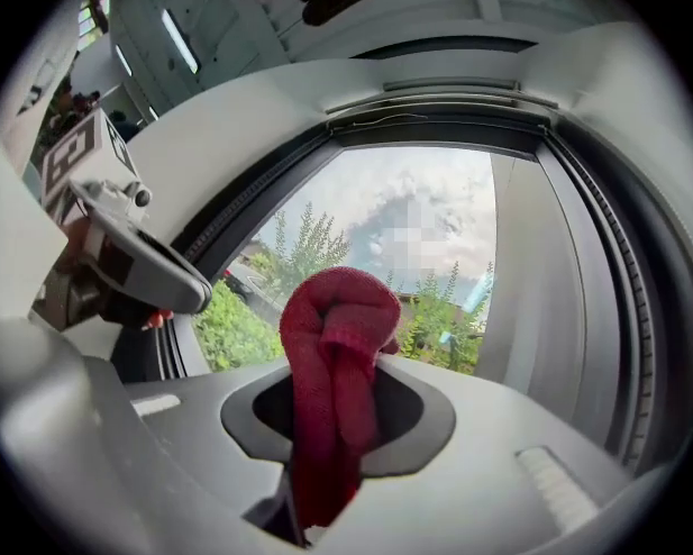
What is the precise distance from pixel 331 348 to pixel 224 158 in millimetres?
511

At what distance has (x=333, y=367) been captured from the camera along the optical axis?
0.237ft

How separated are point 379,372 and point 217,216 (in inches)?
18.30

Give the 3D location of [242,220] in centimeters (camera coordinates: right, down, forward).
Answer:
(-27.0, -14.5, 38.4)

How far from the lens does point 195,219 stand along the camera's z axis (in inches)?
12.55

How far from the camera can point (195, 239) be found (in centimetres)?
31.7

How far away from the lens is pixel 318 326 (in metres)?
0.078

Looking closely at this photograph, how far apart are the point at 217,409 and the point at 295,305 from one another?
5.4cm

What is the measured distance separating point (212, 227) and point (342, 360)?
17.28 inches

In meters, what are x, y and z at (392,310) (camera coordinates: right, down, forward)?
(0.023, 0.017, 0.084)

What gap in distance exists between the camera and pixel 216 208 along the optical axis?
34.1 cm

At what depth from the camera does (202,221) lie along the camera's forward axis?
0.326 metres

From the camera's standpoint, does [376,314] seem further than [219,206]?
No

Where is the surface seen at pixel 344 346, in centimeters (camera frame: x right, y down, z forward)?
(-0.1, 3.1, 7.2)

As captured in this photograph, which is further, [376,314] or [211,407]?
[376,314]

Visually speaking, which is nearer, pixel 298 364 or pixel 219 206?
pixel 298 364

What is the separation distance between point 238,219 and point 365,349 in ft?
1.484

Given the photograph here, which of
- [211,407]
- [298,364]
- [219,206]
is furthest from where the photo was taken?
[219,206]

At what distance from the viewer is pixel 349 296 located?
0.271 ft

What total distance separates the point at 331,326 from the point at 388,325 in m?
0.027

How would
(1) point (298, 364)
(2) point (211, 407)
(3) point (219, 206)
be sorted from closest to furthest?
(2) point (211, 407)
(1) point (298, 364)
(3) point (219, 206)

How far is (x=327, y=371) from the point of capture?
2.76 inches

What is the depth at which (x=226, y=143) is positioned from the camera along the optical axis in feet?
0.994
